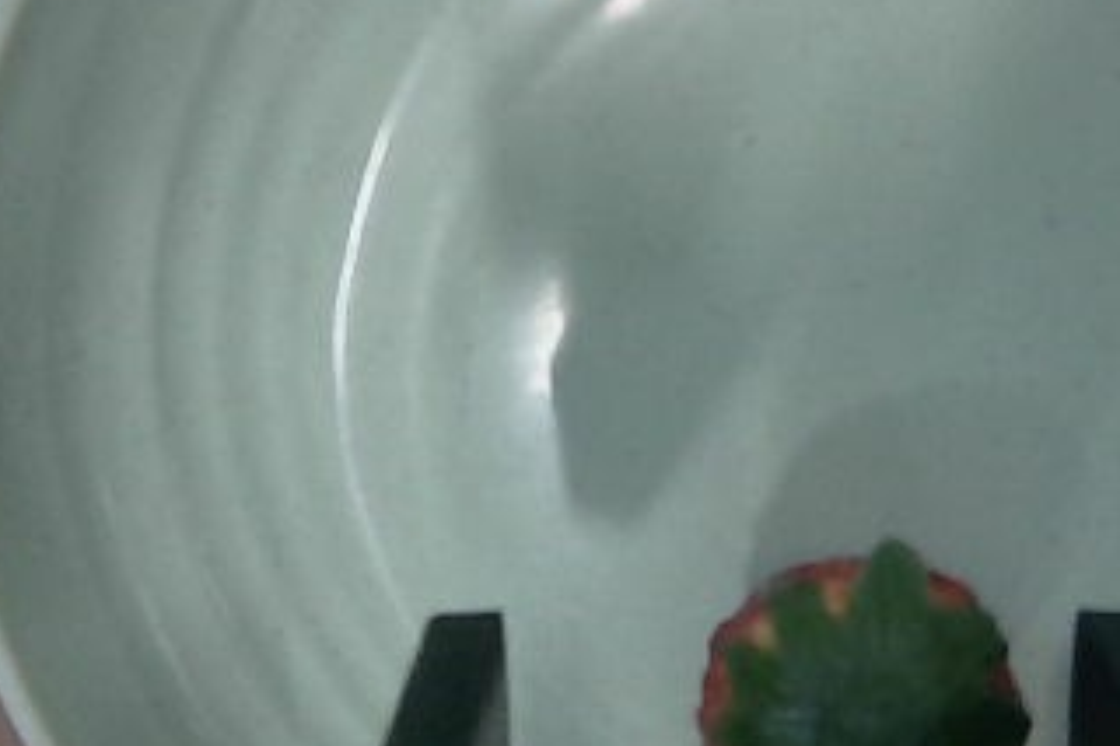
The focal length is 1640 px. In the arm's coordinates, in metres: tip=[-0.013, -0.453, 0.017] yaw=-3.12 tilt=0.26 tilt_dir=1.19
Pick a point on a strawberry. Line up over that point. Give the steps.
Strawberry: pixel (862, 719)
Where the gripper would land: (794, 705)
Error right in the picture ~ 0.006 m
Error up in the picture ~ 0.005 m
Picture right, in the arm's axes = (cos(yaw), sin(yaw)) = (cos(-3.12), sin(-3.12)) = (-1.000, -0.022)
Picture up, in the arm's axes = (-sin(yaw), cos(yaw)) = (0.022, -1.000)
Move = error right * picture right + error up * picture up = 0.006 * (-1.000, -0.022) + 0.005 * (0.022, -1.000) = (-0.006, -0.005) m
Target = tip + move = (-0.013, -0.453) + (-0.006, -0.005) = (-0.019, -0.458) m
Distance to move = sqrt((-0.006)**2 + (-0.005)**2) = 0.008 m
Already lined up (within 0.02 m)? 0.008 < 0.02, so yes
